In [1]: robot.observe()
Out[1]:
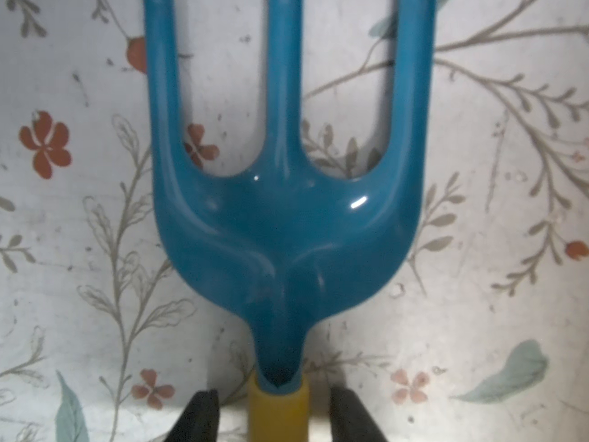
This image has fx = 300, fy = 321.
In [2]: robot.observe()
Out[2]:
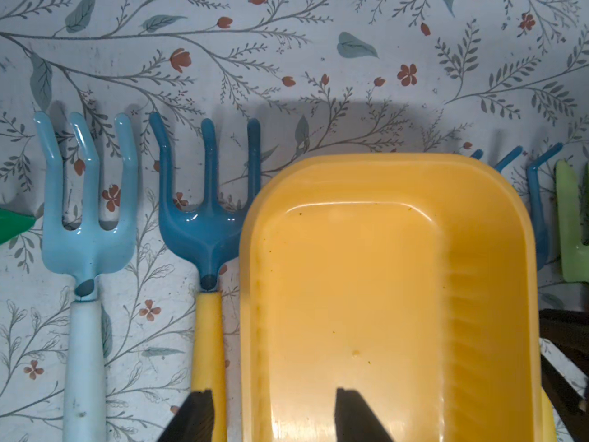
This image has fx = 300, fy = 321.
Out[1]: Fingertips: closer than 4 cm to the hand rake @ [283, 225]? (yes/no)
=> no
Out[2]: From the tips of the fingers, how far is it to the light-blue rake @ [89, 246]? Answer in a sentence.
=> I estimate 16.9 cm.
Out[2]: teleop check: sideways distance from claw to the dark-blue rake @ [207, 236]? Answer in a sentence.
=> I'd say 4.4 cm left.
